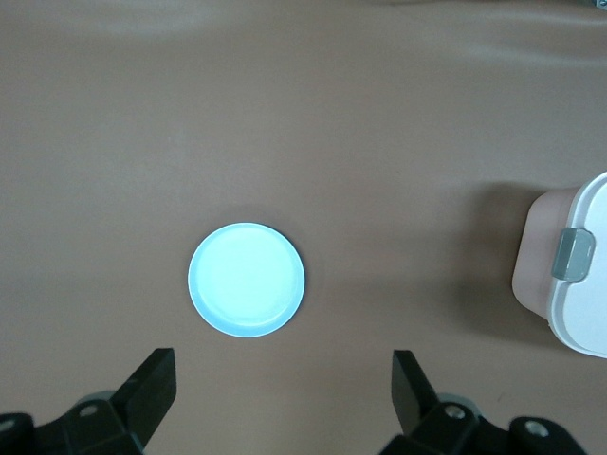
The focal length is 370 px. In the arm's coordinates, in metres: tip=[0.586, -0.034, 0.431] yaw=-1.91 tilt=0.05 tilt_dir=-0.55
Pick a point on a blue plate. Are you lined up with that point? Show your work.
Blue plate: pixel (245, 275)
Going straight down, the gripper lands at: (298, 259)
Gap right in the image ≈ -0.087 m
Gap up in the image ≈ -0.027 m
Image right, in the arm's axes = (cos(yaw), sin(yaw)) = (cos(-1.91), sin(-1.91)) = (-0.333, -0.943)
Image up, in the arm's axes = (-sin(yaw), cos(yaw)) = (0.943, -0.333)
Move = gap right · image right + gap up · image up = -0.087 · (-0.333, -0.943) + (-0.027) · (0.943, -0.333) = (0.004, 0.091) m
Goal = tip + move = (0.586, -0.034) + (0.004, 0.091) = (0.590, 0.057) m
Distance to move = √(0.004² + 0.091²) = 0.091 m
Lined up (within 0.02 m)? 0.091 ≥ 0.02, so no
